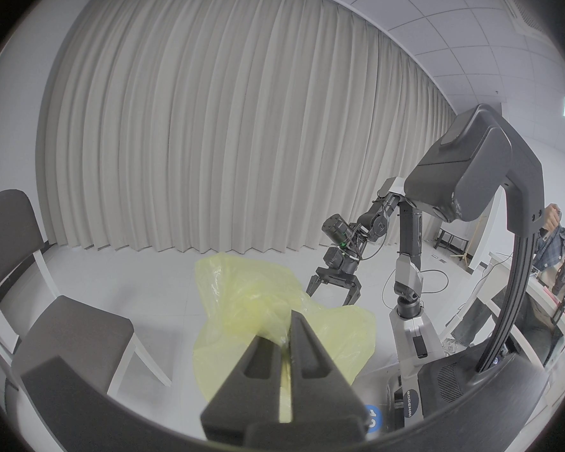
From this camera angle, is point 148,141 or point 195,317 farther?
point 148,141

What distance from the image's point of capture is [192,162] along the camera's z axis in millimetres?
1169

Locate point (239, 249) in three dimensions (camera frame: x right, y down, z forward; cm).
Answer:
(-41.1, 22.0, 152.3)

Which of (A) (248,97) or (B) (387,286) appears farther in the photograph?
(B) (387,286)

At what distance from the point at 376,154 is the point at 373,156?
0.124 ft

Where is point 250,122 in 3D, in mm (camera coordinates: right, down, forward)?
(-249, -816, 1155)

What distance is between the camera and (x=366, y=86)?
3.774 ft

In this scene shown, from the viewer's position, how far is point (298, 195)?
149.9cm

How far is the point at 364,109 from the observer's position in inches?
48.89

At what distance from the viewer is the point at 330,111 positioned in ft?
4.07

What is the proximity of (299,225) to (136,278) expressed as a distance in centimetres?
144.8

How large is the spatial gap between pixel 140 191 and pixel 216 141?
2.495 ft

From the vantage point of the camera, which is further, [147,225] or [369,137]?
[369,137]

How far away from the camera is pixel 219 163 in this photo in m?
1.21

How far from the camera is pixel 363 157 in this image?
141.2 centimetres

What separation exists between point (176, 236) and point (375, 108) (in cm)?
222.3

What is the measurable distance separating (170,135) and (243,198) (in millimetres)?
796

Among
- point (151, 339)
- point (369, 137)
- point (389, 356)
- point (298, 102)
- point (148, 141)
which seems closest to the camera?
point (151, 339)

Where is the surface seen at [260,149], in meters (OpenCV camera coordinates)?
(-0.179, -0.637, 1.289)

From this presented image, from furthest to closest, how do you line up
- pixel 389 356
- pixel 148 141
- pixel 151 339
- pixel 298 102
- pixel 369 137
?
pixel 369 137, pixel 298 102, pixel 148 141, pixel 389 356, pixel 151 339

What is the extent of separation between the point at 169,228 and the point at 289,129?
135.4 cm

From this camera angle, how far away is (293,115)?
1.21 m

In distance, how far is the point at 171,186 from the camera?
1165 millimetres
